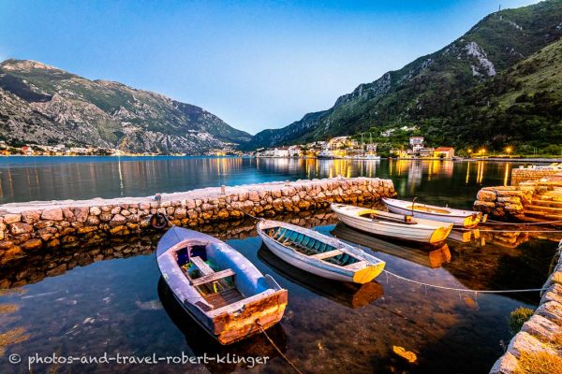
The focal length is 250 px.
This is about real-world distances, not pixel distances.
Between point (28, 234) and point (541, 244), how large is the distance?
26.1 metres

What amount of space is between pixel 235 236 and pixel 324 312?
8.71 metres

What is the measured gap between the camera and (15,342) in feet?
21.3

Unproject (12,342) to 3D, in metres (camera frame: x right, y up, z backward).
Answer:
(-6.83, -3.97, -6.49)

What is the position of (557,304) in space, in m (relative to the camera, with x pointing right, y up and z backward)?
(5.46, -2.32, -5.02)

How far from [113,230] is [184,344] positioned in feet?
37.2

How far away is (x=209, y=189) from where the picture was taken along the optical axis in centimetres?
2205

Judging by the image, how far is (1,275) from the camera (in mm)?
10547

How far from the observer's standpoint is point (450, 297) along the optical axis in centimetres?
834

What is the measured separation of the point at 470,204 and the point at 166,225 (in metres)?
26.0

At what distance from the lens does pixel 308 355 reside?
6.04m

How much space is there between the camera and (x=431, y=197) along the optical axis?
27.6 m

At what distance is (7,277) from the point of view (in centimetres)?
1040

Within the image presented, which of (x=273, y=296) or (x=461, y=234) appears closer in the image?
(x=273, y=296)

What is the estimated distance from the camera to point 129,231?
604 inches

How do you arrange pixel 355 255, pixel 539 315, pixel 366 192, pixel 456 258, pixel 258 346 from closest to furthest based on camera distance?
pixel 539 315, pixel 258 346, pixel 355 255, pixel 456 258, pixel 366 192

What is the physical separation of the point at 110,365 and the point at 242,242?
28.3 ft

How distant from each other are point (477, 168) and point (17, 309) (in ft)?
249

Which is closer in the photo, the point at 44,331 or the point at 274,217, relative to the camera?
the point at 44,331

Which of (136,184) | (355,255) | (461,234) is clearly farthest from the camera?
(136,184)

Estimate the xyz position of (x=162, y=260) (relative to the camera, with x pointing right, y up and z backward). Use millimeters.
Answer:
(-3913, -2428, -8414)

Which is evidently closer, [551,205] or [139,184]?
[551,205]

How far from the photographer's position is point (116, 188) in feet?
123
